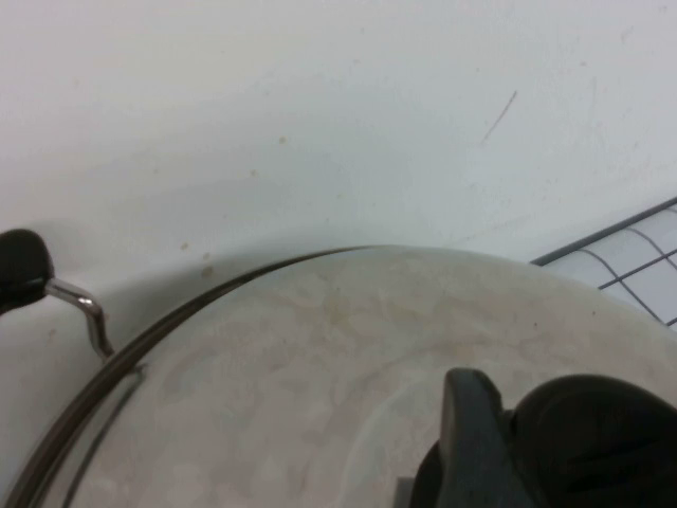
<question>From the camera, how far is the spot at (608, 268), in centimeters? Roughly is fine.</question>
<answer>It's roughly 57cm from the lens.</answer>
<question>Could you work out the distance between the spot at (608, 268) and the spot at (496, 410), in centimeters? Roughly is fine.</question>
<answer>approx 52cm</answer>
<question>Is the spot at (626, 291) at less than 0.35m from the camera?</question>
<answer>no</answer>
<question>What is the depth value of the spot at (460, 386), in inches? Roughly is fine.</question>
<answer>Looks like 4in.</answer>
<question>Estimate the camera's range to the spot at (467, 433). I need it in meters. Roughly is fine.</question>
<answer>About 0.09m from the camera.</answer>
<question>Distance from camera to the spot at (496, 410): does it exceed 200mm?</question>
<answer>no</answer>
